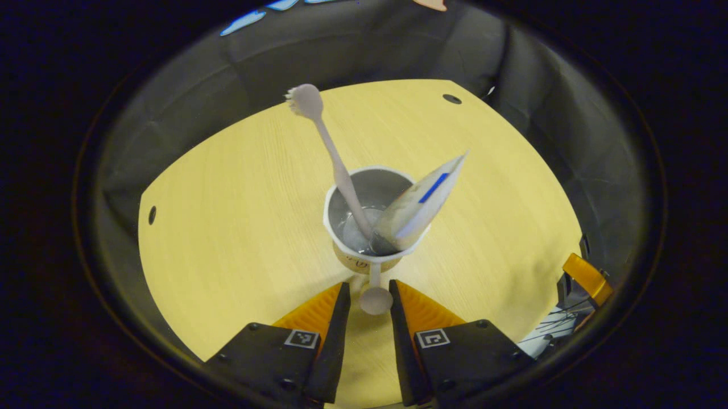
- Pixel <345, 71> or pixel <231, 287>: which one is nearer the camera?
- In the comparison between pixel <345, 71> and pixel <231, 287>, the closer to the camera is pixel <231, 287>.
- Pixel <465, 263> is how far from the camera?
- The distance from the camera to pixel <465, 263> comes out to 25.0 cm.
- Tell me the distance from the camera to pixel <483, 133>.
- The depth of pixel <483, 133> is 39.0 cm.
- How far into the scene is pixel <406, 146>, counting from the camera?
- The distance between the lens and pixel <406, 146> is 34.4 cm.
